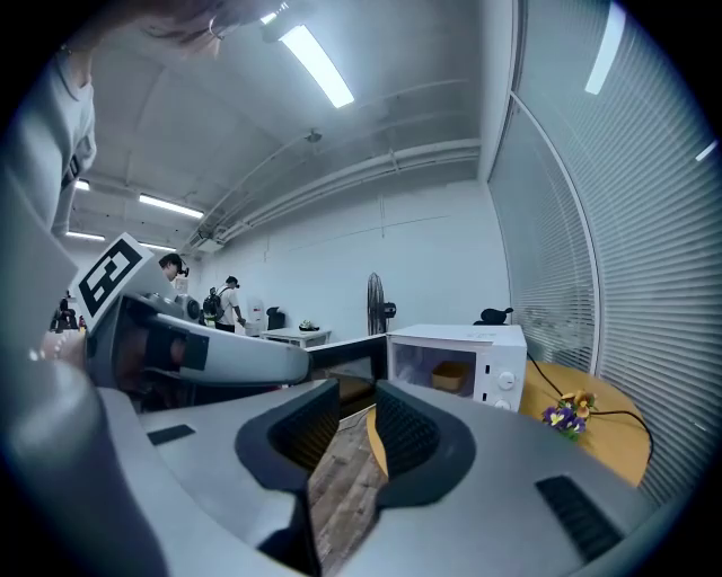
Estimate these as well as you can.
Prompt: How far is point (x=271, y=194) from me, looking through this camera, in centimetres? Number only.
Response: 277.3

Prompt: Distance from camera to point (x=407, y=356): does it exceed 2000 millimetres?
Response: No.

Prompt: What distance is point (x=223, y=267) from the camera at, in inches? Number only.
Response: 151.5

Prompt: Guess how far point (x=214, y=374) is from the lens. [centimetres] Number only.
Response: 6.7

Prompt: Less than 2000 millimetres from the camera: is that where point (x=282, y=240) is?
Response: No.

